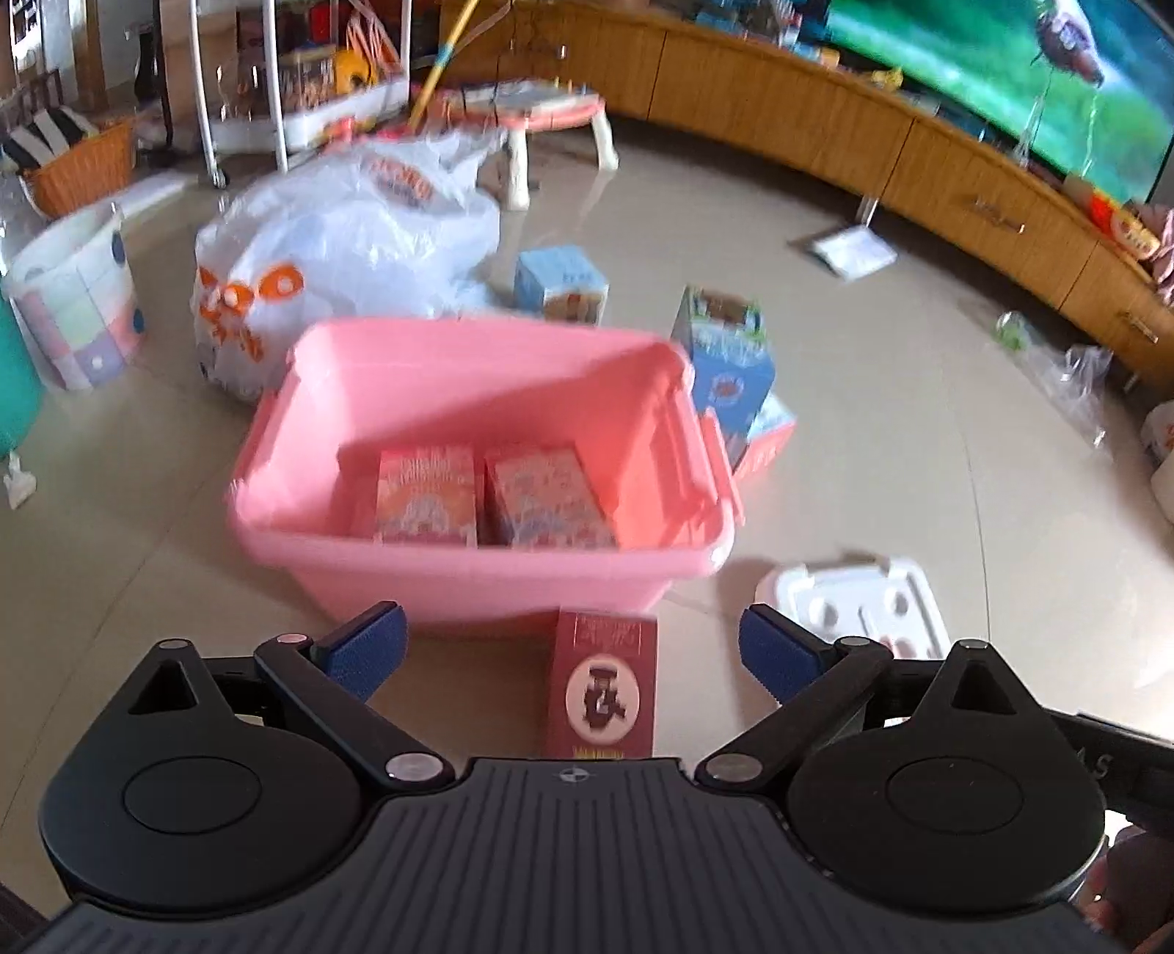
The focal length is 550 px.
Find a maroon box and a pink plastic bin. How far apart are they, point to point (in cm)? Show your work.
Maroon box: pixel (601, 713), depth ≈ 28.9 cm
Pink plastic bin: pixel (365, 385), depth ≈ 38.7 cm
Gap in the image plane ≈ 26.7 cm
Depth gap = 38.7 - 28.9 = 9.8 cm
Total distance = sqrt(gap in the image plane^2 + depth gap^2) = sqrt(26.7^2 + 9.8^2) = 28.4 cm
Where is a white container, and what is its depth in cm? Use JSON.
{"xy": [886, 601], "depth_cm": 43.5}
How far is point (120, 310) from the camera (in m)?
0.467
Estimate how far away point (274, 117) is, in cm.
67.9
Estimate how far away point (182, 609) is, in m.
0.358
